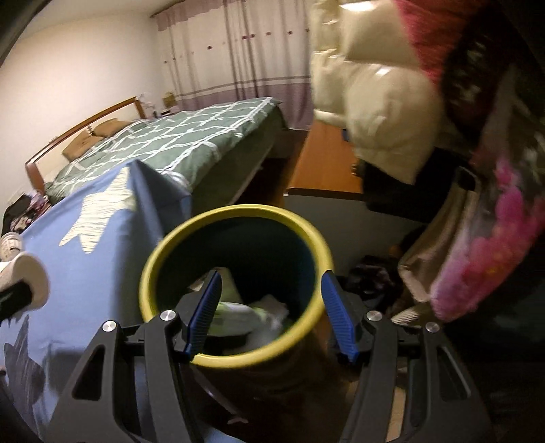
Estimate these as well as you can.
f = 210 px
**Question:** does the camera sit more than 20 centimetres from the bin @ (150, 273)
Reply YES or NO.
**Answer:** YES

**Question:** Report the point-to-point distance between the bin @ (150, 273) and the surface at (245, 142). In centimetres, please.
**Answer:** 121.7 centimetres

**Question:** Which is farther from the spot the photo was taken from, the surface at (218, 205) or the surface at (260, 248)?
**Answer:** the surface at (218, 205)

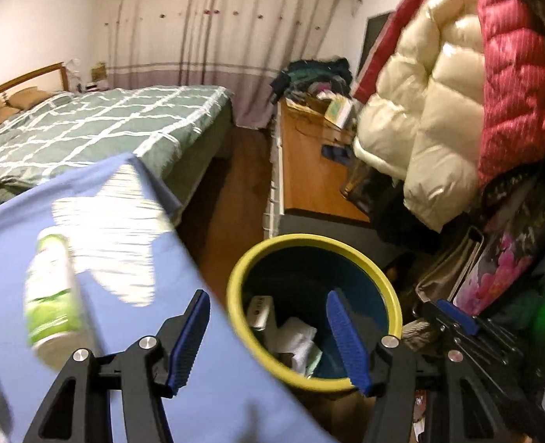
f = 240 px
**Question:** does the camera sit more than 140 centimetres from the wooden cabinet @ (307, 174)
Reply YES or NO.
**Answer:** NO

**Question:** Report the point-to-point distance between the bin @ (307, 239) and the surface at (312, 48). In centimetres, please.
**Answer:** 291.5 centimetres

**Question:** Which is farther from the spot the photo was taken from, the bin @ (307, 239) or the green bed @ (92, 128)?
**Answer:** the green bed

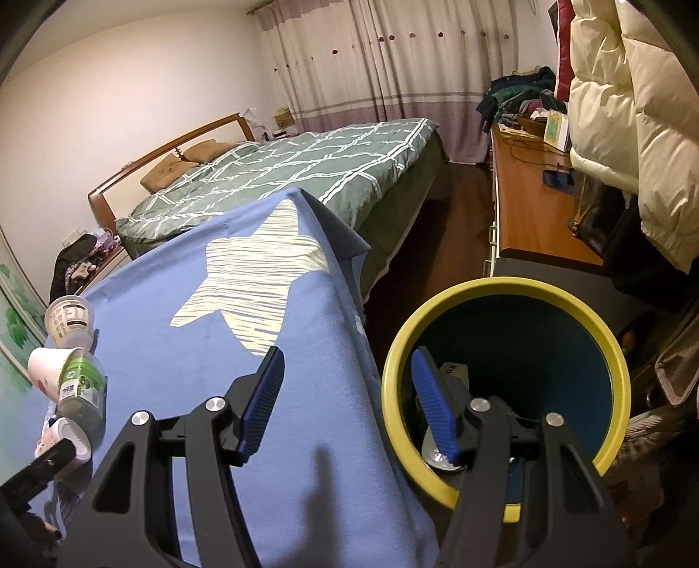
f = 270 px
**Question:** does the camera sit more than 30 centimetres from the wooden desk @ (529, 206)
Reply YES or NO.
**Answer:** YES

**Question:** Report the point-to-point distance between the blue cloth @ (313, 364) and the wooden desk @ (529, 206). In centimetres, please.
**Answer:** 71.6 centimetres

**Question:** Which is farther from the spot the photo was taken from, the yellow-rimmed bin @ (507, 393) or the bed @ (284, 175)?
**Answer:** the bed

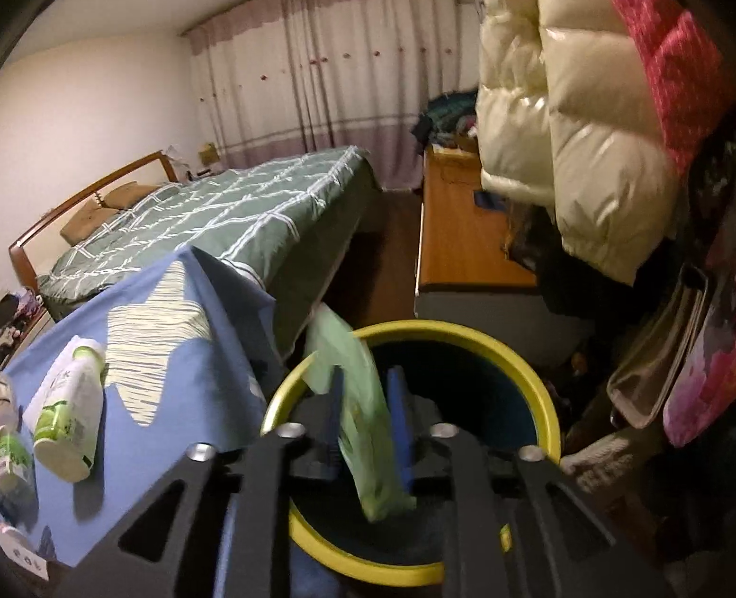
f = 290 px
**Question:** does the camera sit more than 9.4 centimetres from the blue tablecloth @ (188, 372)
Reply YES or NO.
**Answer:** YES

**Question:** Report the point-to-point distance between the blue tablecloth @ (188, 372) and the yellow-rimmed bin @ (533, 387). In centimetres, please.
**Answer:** 28.9 centimetres

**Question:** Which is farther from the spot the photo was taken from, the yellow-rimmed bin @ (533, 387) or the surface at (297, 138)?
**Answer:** the surface at (297, 138)

